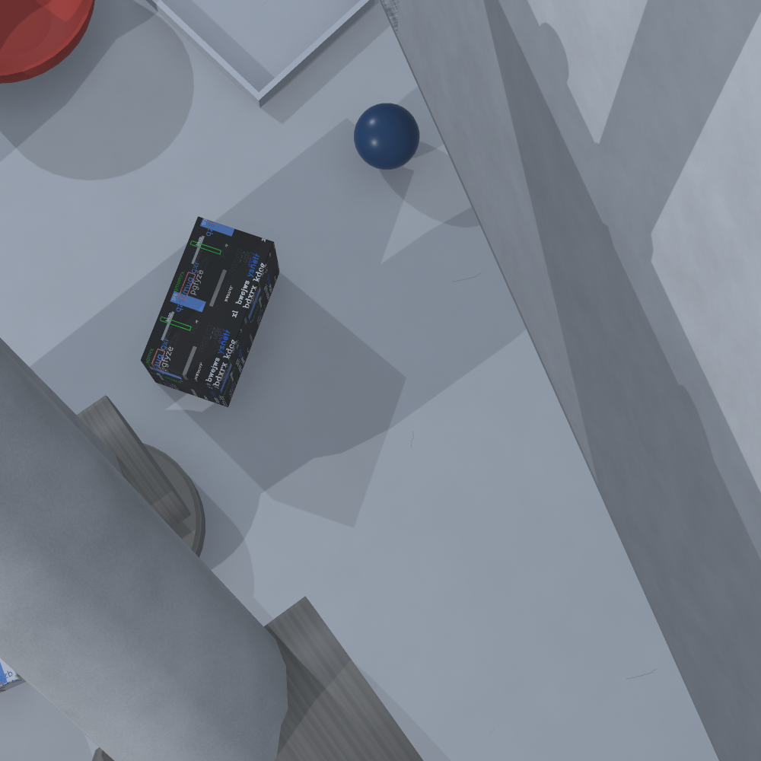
Operator: What's the 3D distance the spot at pixel [20, 11] to the ball located at [386, 136]?
Robot: 14.2 in
Operator: Estimate the distance between the camera and the ball located at [386, 136].
Robot: 43.4 in
Operator: What is the depth value of the box located at [211, 311]?
Robot: 40.9 in
Operator: the depth at the spot at pixel [205, 617]?
Robot: 20.1 in
Operator: depth from camera for the spot at pixel [673, 181]
Robot: 43.2 in
Operator: From this vantage point, how far off is the spot at pixel [395, 153]?
Robot: 43.7 in
Operator: Estimate how far from the lens the spot at pixel [278, 289] is.
Robot: 44.4 in
Operator: Which is nearer to us in this shot, the spot at pixel [20, 11] or the spot at pixel [345, 692]?
Robot: the spot at pixel [345, 692]
